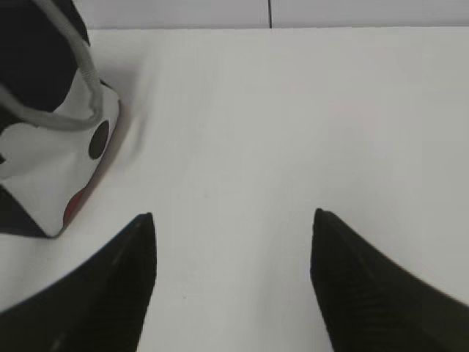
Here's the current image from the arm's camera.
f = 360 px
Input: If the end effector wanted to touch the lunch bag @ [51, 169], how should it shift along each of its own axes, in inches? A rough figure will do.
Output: 7 inches left; 3 inches down; 9 inches forward
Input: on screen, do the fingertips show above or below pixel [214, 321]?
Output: above
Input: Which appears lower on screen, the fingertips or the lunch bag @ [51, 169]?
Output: the fingertips
